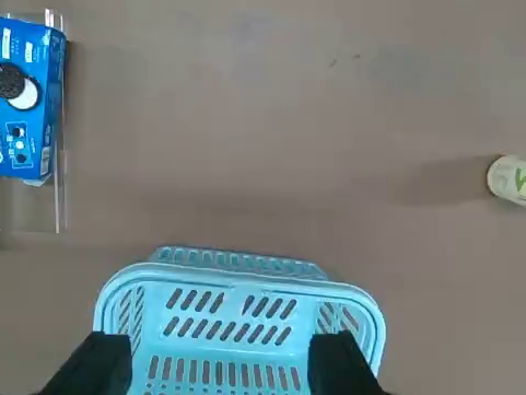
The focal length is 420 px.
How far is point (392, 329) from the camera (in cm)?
67.6
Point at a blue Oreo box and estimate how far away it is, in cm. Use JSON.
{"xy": [28, 49], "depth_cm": 46.5}
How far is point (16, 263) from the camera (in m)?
0.61
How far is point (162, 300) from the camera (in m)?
0.63
